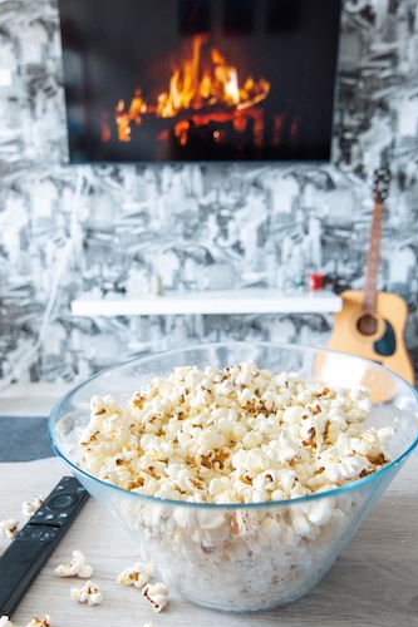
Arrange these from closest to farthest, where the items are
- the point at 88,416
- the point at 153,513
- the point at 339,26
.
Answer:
the point at 153,513 → the point at 88,416 → the point at 339,26

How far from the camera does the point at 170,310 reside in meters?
2.16

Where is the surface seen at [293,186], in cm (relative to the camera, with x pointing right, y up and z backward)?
(37, 56, -234)

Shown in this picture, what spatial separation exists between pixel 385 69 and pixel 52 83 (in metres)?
1.41

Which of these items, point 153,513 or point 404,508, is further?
point 404,508

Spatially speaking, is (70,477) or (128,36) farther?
(128,36)

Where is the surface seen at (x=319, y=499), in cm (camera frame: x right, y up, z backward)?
(8, -14, -41)

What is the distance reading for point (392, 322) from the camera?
223 centimetres

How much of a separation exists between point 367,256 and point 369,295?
0.74 ft

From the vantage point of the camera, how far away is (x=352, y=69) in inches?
87.9

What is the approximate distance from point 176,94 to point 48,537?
6.47 feet

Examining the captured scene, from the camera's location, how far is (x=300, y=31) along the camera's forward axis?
6.98ft

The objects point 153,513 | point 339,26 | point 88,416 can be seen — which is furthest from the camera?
point 339,26

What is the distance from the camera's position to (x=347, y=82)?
224 centimetres

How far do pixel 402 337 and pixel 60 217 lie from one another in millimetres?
1558

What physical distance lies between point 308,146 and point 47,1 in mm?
1242

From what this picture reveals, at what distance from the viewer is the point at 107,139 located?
221cm

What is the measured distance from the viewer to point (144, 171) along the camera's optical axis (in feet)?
7.60

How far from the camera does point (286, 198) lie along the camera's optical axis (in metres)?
2.35

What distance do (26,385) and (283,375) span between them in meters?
2.09

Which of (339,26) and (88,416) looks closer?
(88,416)

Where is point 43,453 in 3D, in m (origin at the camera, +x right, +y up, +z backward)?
(-0.44, -0.38, -1.41)

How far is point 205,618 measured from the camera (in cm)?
48
